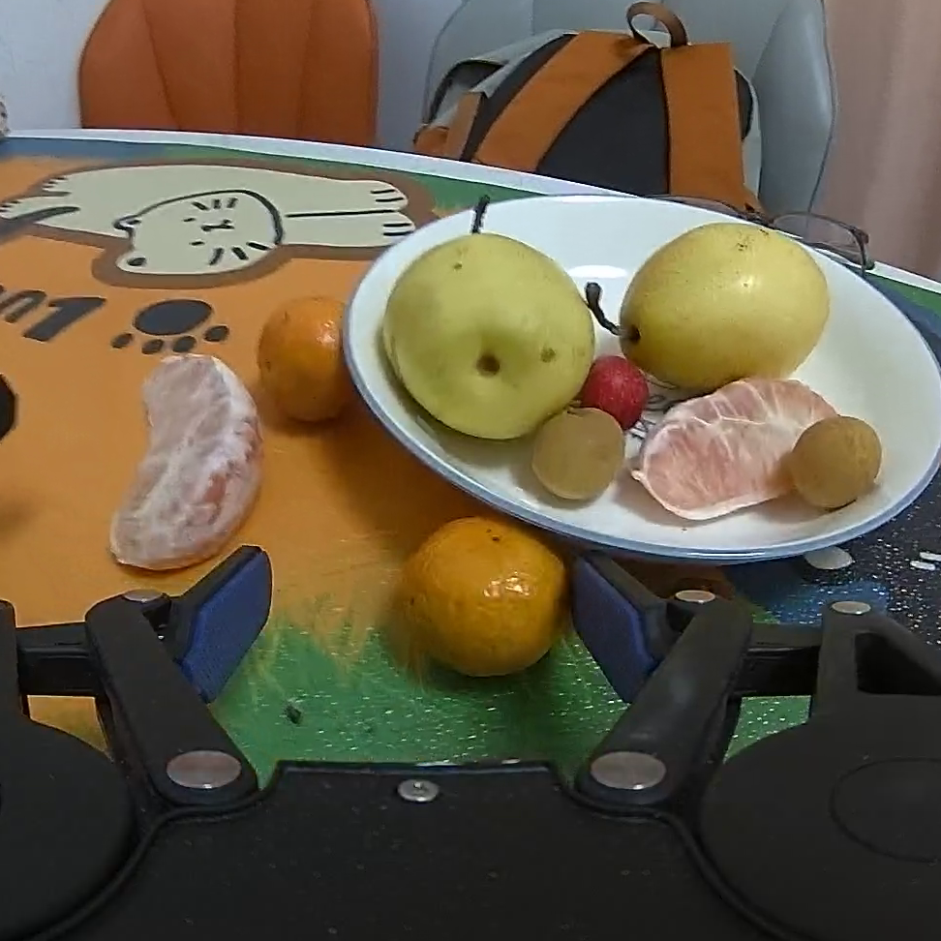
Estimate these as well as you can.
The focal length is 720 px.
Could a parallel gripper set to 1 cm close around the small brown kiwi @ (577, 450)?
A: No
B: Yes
A
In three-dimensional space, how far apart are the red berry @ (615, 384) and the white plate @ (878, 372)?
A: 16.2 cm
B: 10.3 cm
B
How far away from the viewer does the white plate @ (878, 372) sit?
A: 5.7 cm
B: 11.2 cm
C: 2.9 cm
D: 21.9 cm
D
